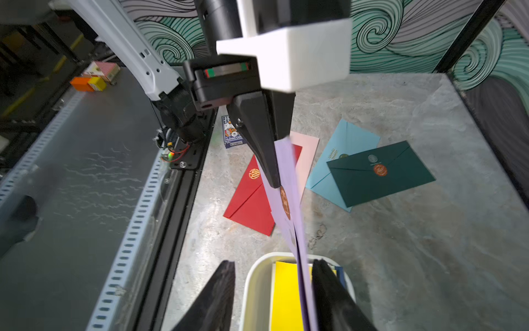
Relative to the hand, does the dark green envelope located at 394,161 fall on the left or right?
Right
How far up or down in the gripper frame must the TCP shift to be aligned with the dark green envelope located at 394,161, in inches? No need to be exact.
Down: 4 in
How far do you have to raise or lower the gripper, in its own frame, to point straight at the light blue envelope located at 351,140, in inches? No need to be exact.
Down: 3 in
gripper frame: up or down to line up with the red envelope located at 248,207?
Down
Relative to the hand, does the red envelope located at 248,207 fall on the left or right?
Left
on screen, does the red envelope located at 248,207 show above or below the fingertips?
Above
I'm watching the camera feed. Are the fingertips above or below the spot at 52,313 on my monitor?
Above
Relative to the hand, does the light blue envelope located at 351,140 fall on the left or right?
Right
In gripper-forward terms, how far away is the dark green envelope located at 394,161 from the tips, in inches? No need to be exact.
Approximately 13 in
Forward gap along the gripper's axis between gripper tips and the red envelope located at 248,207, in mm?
Approximately 259 mm
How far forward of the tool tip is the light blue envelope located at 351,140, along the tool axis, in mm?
Approximately 383 mm
